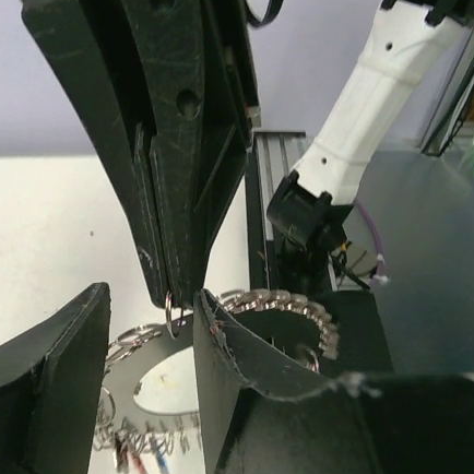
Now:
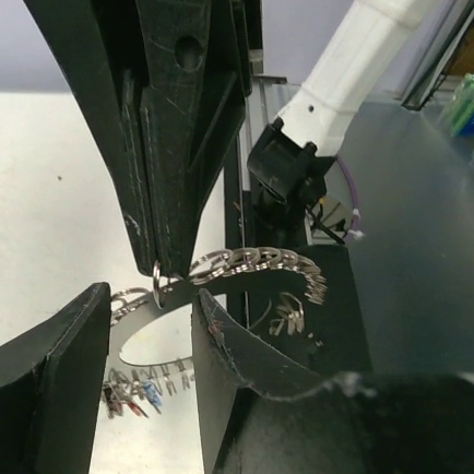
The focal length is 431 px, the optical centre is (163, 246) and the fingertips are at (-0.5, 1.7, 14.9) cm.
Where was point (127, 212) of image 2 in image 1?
[140, 246]
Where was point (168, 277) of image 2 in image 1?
[181, 309]
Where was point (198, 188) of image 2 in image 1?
[206, 224]
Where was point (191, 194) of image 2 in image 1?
[199, 230]
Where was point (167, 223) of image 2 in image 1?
[176, 254]
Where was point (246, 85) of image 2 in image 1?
[245, 136]
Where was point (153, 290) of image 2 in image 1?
[166, 322]
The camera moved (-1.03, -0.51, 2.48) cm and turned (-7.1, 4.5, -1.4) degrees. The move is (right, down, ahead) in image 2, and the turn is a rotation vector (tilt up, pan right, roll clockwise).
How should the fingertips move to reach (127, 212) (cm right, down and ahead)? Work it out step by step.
Match in image 1: (140, 246)
Lens distortion: small
Without the rotation = (140, 246) rotated by (7.1, -4.5, 1.4) degrees = (106, 191)
Disparity in x = 106 - 127 = -21 px
Pixels from centre = 106 - 163 = -57 px
Depth = (focal length · move right - pixels from centre · move ahead) / disparity = (431 · (-1.03) - (-57) · 2.48) / (-21) = (-443.93 - (-141.36)) / (-21) = -302.57 / (-21) = 14.4 cm
Right of the camera = (x - centre x) · depth / focal length = (127 - 163) · 14.4 / 431 = -1.2 cm
Down from the camera = (y - centre y) · depth / focal length = (212 - 246) · 14.4 / 431 = -1.1 cm
Offset = (right, down, depth) - fingertips = (-1.2, -1.1, 14.4) - (-0.5, 1.7, 14.9) = (-0.7, -2.8, -0.5) cm
Between the fingers? no
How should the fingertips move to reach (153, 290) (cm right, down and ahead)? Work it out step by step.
Match in image 1: (166, 322)
Lens distortion: small
Without the rotation = (166, 322) rotated by (7.1, -4.5, 1.4) degrees = (131, 268)
Disparity in x = 131 - 153 = -22 px
Pixels from centre = 131 - 163 = -32 px
Depth = (focal length · move right - pixels from centre · move ahead) / disparity = (431 · (-1.03) - (-32) · 2.48) / (-22) = (-443.93 - (-79.36)) / (-22) = -364.57 / (-22) = 16.6 cm
Right of the camera = (x - centre x) · depth / focal length = (153 - 163) · 16.6 / 431 = -0.4 cm
Down from the camera = (y - centre y) · depth / focal length = (290 - 246) · 16.6 / 431 = 1.7 cm
Offset = (right, down, depth) - fingertips = (-0.4, 1.7, 16.6) - (-0.5, 1.7, 14.9) = (0.1, 0.0, 1.7) cm
Between the fingers? maybe
